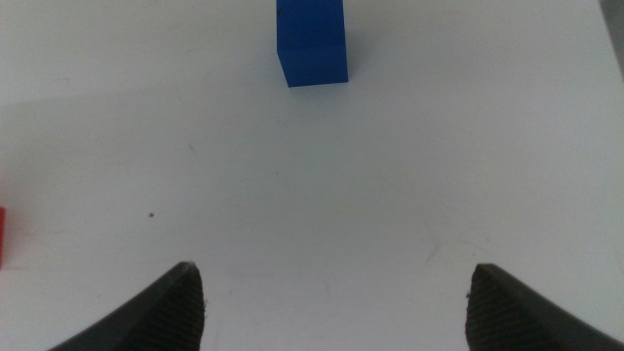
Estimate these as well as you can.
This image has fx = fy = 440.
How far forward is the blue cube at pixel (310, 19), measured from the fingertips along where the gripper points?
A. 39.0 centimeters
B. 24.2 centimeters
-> B. 24.2 centimeters
